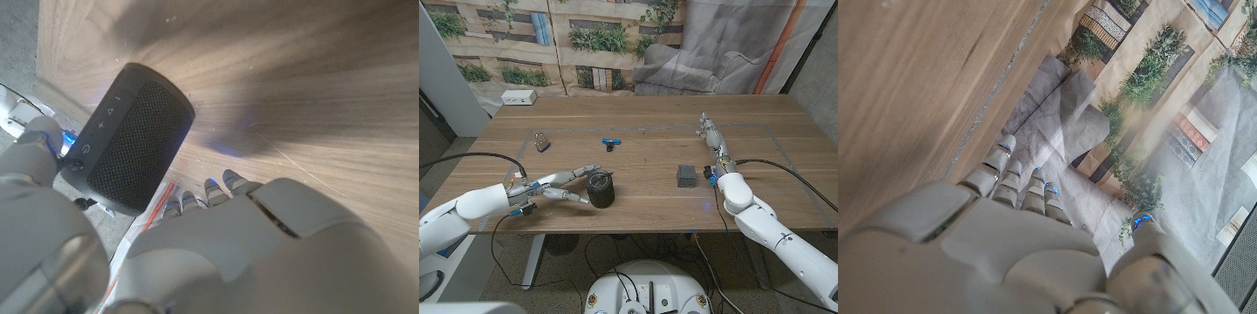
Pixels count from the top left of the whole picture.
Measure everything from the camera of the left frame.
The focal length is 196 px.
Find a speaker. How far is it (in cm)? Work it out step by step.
Pixel: (133, 139)
Edges: (94, 199), (171, 81)
Size in the image = √((171 − 94)² + (199 − 81)²) = 141 px
Physical size ≈ 10.1 cm
Distance from the camera = focal length × physical size ÷ size in the image = 196 × 10.1 ÷ 141 = 14.0 cm
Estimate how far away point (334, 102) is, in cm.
9.4
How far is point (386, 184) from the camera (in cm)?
12.5
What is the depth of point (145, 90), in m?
0.152
